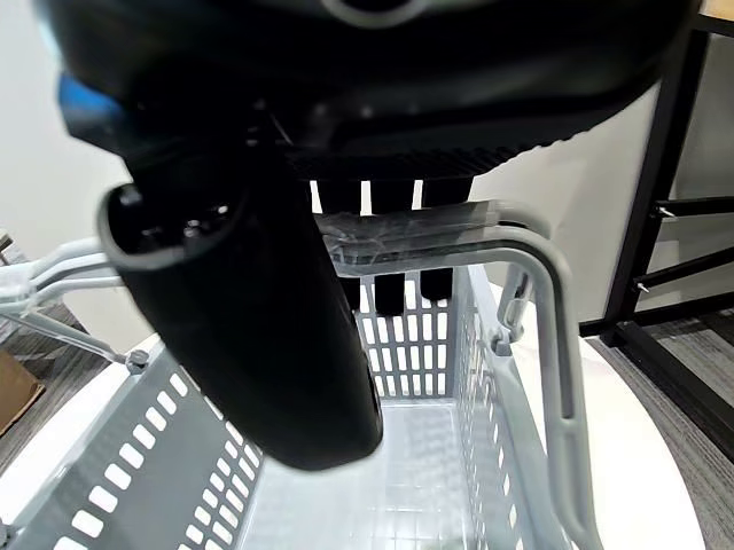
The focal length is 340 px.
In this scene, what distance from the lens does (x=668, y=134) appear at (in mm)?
657

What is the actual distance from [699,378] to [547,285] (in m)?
0.97

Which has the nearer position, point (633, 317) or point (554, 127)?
point (554, 127)

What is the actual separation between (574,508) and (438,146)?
5.63 inches

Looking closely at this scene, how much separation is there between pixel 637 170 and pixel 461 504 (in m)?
0.76

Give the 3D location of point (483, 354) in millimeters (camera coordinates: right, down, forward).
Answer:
(84, 48, 246)

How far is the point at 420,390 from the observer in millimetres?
425

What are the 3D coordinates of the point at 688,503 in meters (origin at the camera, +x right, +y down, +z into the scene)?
(0.267, 0.179, 0.281)

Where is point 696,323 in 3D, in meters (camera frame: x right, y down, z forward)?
(0.872, 0.097, 0.907)

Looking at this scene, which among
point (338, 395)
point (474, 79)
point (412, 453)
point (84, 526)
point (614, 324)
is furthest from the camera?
point (614, 324)

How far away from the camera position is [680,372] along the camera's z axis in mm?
773

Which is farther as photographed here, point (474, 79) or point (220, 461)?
point (220, 461)

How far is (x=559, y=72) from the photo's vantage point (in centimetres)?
4.9

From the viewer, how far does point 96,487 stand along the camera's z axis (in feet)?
0.74

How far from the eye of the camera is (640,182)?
712mm

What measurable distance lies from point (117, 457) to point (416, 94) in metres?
0.30

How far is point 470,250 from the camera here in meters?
0.10

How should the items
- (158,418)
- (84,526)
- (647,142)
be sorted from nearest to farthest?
(84,526), (158,418), (647,142)

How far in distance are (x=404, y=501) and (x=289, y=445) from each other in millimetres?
324

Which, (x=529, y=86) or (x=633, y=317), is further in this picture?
(x=633, y=317)

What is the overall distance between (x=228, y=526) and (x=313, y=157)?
0.39 meters

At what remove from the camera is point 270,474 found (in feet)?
1.28

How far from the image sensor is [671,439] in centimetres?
70.2
